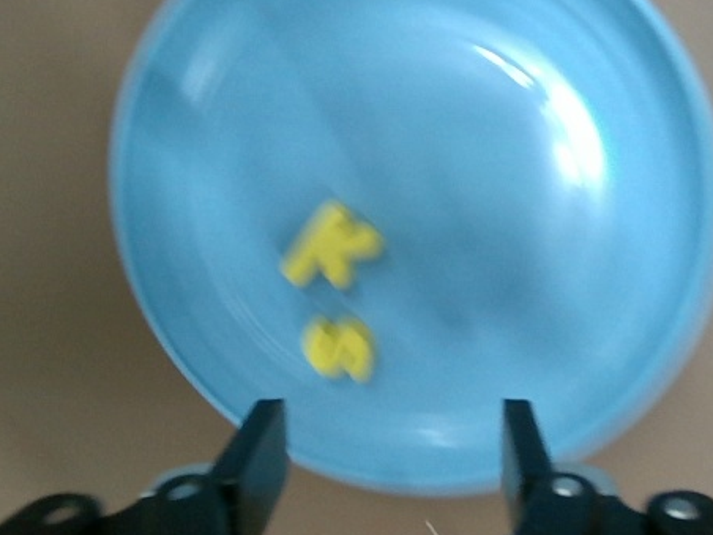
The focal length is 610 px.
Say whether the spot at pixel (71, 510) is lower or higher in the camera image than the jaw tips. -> lower
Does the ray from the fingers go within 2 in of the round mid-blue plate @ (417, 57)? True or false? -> false
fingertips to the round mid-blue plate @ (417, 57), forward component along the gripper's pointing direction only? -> roughly 4.8 cm
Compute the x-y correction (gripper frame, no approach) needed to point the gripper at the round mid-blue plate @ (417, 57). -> right 0.6 cm, up 10.5 cm
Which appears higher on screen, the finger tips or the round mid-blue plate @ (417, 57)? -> the round mid-blue plate @ (417, 57)
